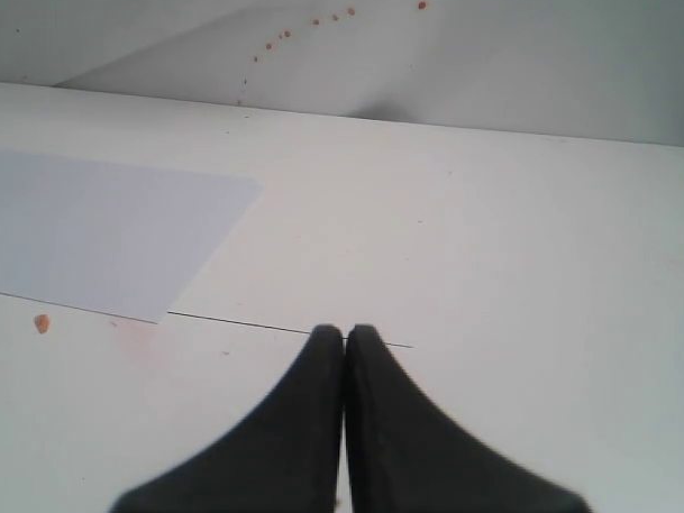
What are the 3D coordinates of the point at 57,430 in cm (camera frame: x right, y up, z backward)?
(-15.6, -9.6, -30.9)

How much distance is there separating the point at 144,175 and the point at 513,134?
1.388ft

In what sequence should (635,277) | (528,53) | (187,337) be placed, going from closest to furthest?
1. (187,337)
2. (635,277)
3. (528,53)

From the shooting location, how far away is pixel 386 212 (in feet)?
1.655

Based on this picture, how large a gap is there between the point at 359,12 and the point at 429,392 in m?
0.450

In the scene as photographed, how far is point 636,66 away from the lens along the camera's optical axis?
601mm

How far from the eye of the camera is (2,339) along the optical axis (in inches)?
14.27

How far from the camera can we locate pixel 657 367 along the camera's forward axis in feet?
1.189

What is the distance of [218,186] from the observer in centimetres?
53.5

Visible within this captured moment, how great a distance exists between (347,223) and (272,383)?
0.188 meters

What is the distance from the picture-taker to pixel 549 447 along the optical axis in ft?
1.023

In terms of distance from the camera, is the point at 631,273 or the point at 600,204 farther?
the point at 600,204

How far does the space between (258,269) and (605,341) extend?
9.90 inches

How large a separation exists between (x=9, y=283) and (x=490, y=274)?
360mm

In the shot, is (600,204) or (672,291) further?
(600,204)

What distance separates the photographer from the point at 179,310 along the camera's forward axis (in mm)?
390

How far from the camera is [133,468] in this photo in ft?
0.959

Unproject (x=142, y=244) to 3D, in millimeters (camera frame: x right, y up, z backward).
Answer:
(-164, 10, -453)

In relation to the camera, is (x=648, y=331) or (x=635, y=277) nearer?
(x=648, y=331)

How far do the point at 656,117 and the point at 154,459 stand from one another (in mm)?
621

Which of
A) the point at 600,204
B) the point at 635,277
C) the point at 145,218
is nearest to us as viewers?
the point at 635,277

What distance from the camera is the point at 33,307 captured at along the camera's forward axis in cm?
38.9

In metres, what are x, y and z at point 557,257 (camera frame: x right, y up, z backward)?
(0.176, -0.001, -0.456)
